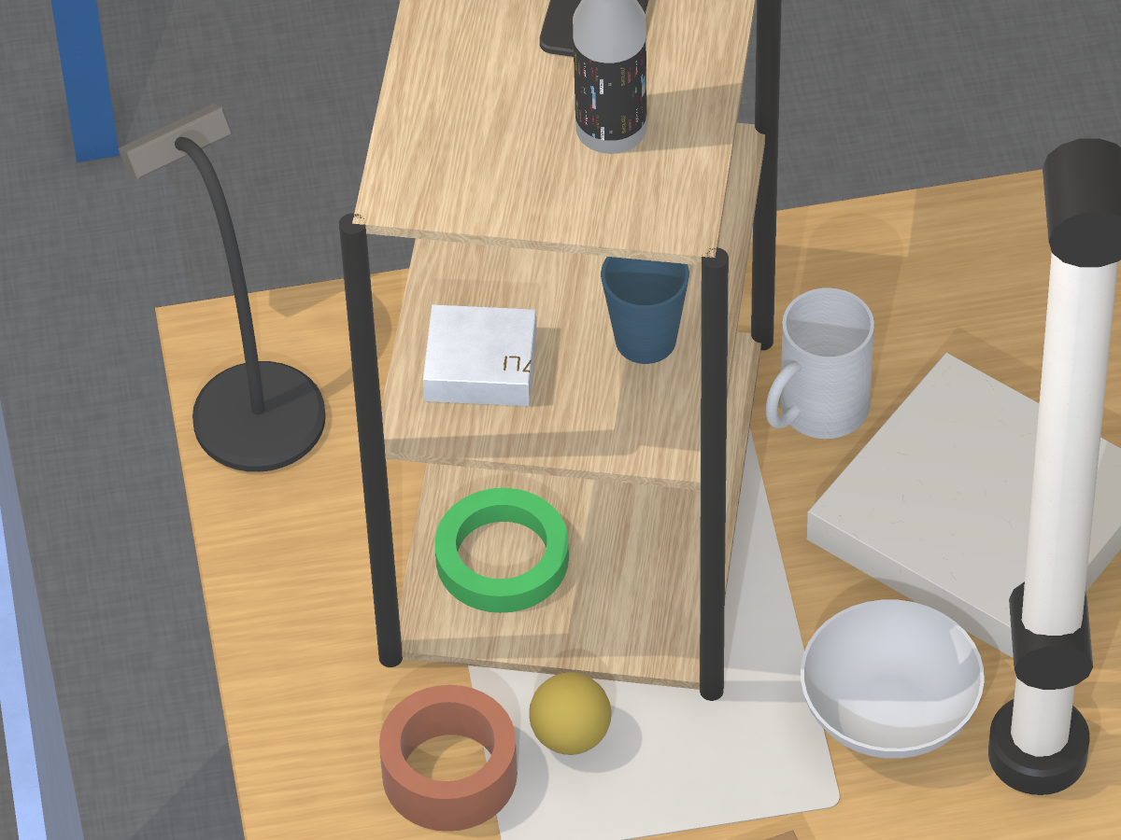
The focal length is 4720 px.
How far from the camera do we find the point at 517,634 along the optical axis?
12.782ft

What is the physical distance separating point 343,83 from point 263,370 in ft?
4.980

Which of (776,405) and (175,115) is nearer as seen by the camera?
(776,405)

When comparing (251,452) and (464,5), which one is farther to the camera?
(251,452)

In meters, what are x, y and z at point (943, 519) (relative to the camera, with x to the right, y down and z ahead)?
(0.318, 0.083, 3.921)

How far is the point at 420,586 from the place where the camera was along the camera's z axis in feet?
12.885

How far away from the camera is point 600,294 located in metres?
3.758

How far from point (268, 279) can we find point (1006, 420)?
61.37 inches

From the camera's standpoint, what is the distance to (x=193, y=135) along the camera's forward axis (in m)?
3.878

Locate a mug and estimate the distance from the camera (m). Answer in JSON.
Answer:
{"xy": [824, 365], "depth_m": 3.945}

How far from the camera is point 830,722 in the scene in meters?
3.829

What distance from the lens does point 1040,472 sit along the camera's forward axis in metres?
3.500

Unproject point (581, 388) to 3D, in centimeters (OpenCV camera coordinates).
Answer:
(1.6, -2.5, 370.1)

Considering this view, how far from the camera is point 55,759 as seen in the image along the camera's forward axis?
413.5 centimetres

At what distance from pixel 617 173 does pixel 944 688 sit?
2.029 feet

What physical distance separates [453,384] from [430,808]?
0.353 metres

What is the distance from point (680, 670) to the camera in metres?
3.871
